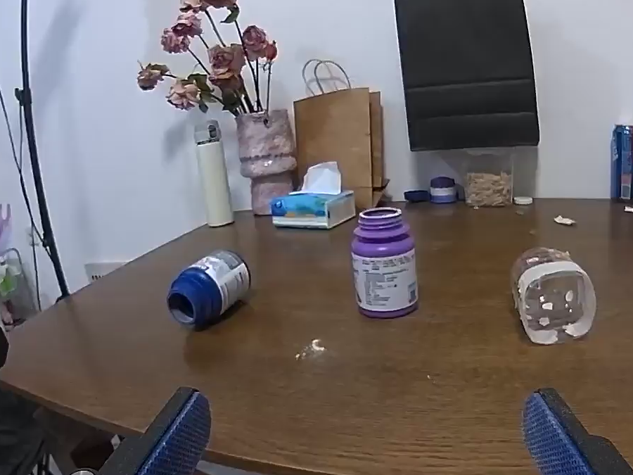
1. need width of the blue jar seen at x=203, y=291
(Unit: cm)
6.1 cm
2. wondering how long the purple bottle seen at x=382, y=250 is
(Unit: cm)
10.4 cm
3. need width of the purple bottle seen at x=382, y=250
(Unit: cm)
5.9 cm
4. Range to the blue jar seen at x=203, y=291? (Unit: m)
0.417 m
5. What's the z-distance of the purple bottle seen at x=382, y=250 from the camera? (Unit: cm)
39.4 cm
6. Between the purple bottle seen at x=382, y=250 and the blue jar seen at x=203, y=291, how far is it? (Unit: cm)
18.6 cm
